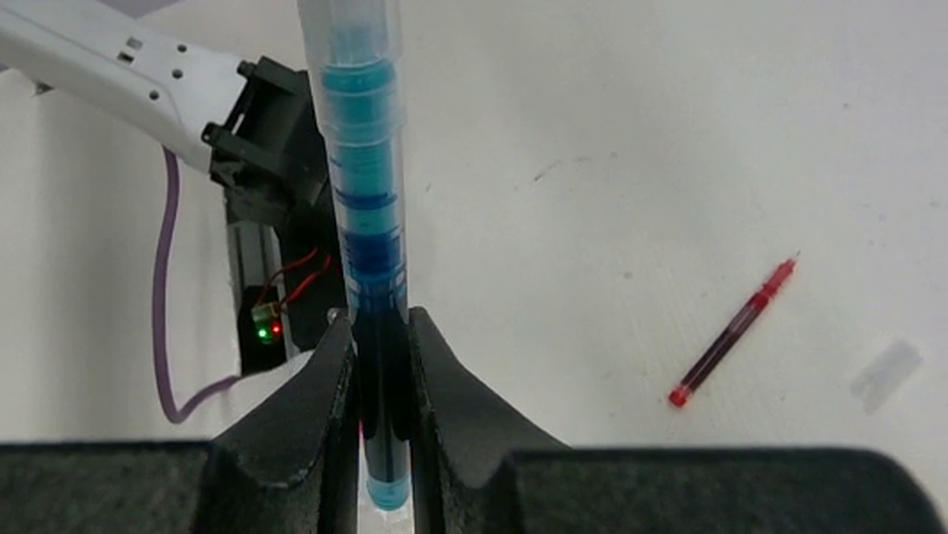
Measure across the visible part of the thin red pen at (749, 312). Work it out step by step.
Real size ≈ 12.1 cm
Edge pixels: (672, 404), (796, 257)
Size in the image = √((796 - 672)² + (404 - 257)²) = 192 px
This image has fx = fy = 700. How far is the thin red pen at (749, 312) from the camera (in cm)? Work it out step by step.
Depth = focal length · real size / size in the image = 700 · 12.1 / 192 = 44.1 cm
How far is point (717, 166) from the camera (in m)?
0.472
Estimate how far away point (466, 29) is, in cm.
58.8
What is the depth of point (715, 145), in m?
0.479
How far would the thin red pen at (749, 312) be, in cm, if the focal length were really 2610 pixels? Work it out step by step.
Depth = focal length · real size / size in the image = 2610 · 12.1 / 192 = 164.5 cm
